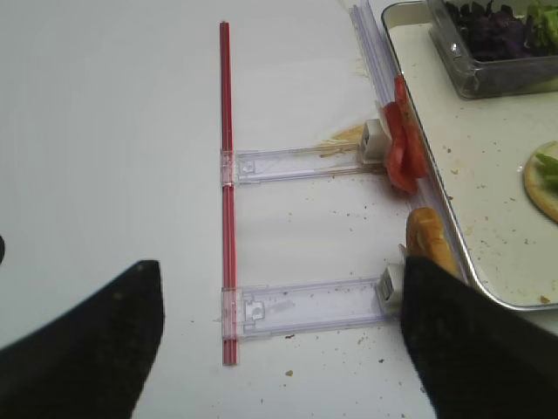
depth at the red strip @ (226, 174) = 40.6 cm
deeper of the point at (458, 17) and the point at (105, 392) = The point at (458, 17)
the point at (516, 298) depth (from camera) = 32.8 cm
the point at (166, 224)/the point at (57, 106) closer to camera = The point at (166, 224)
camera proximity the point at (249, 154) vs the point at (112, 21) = The point at (249, 154)
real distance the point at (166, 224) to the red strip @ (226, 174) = 7.3 cm
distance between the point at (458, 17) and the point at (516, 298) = 30.5 cm
